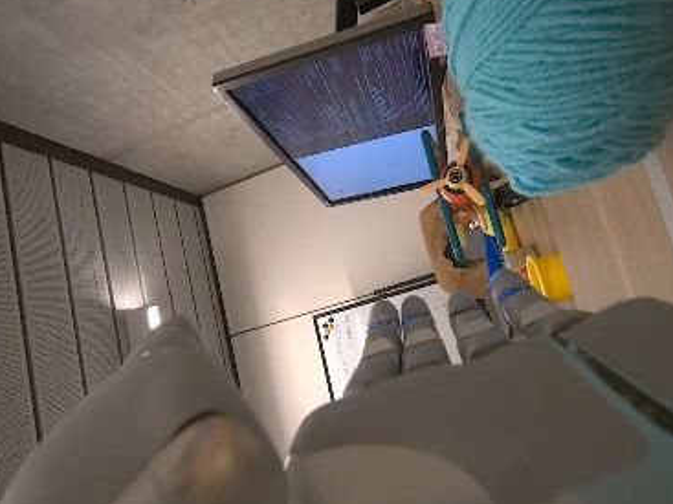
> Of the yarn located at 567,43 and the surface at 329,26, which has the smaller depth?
the yarn located at 567,43
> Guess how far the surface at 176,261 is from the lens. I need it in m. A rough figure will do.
around 2.26 m
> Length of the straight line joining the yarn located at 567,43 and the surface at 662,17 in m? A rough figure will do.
around 0.04 m
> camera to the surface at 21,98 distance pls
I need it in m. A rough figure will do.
around 1.44 m
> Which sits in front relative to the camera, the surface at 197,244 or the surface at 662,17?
the surface at 662,17
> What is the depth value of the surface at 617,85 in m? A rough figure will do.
around 0.17 m
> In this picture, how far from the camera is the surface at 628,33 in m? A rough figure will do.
around 0.17 m
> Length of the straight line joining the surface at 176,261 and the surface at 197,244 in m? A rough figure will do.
around 0.24 m
